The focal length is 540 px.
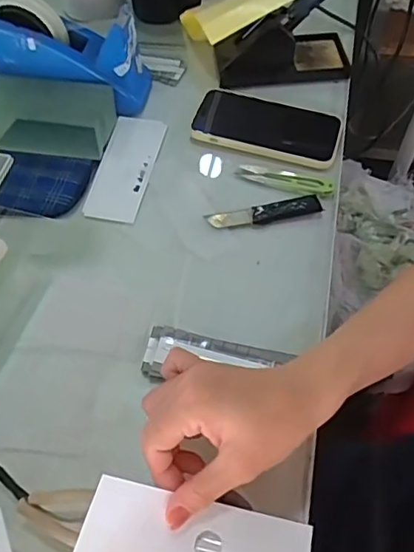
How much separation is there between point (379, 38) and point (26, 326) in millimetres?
1060

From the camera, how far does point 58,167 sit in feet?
1.884

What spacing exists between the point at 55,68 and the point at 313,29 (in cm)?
34.4

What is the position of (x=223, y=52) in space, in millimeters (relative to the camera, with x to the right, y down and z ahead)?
(20, -268, 636)

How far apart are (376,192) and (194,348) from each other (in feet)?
2.494

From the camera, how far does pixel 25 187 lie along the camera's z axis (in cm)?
55.6

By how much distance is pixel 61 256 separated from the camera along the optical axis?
509 mm

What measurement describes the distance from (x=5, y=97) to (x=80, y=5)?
22.9cm

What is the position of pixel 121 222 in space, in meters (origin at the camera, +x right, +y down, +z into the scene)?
(-0.086, -0.054, 0.540)

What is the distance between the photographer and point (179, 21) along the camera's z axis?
0.699 metres

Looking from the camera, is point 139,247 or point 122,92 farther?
point 122,92

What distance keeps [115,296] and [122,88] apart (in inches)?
10.04

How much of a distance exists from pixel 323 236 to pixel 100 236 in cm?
21.9

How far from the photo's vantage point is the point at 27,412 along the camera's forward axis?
17.21 inches

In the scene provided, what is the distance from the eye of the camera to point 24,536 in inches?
15.35

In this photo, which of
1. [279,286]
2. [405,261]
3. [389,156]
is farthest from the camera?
[389,156]

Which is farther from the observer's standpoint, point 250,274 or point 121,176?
point 121,176

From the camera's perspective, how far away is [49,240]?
20.53 inches

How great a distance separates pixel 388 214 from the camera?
107.1 cm

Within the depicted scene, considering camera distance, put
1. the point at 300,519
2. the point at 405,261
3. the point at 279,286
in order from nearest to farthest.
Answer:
the point at 300,519
the point at 279,286
the point at 405,261

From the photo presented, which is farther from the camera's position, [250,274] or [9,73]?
[9,73]

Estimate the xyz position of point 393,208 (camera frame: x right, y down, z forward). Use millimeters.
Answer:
(374, -136, 1081)

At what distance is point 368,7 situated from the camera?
1.050m
